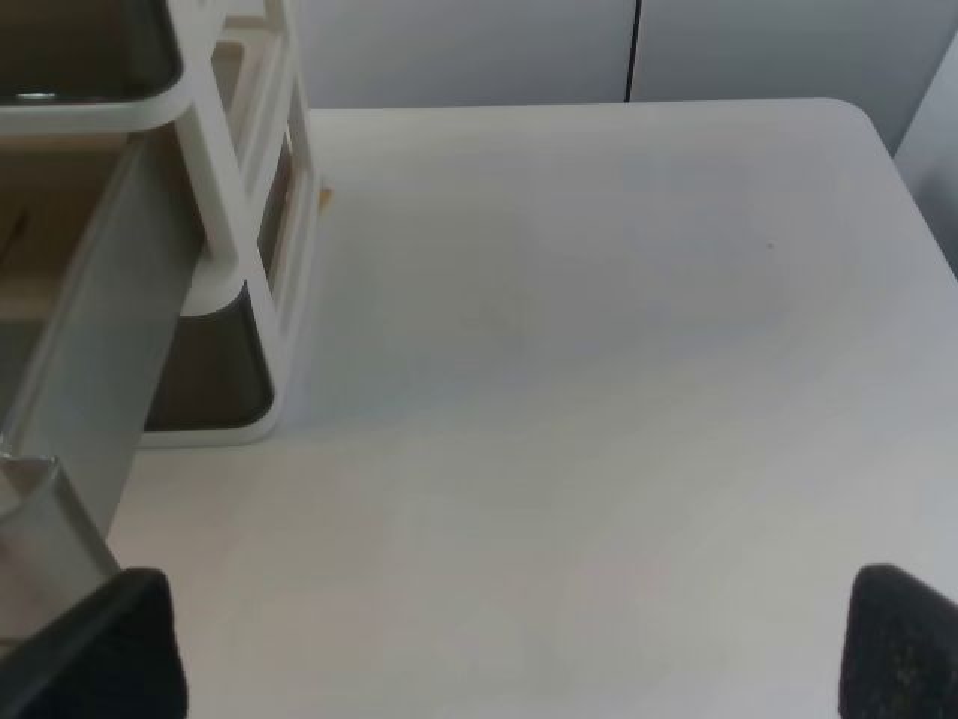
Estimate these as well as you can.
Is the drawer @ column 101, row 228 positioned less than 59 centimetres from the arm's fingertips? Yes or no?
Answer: Yes.
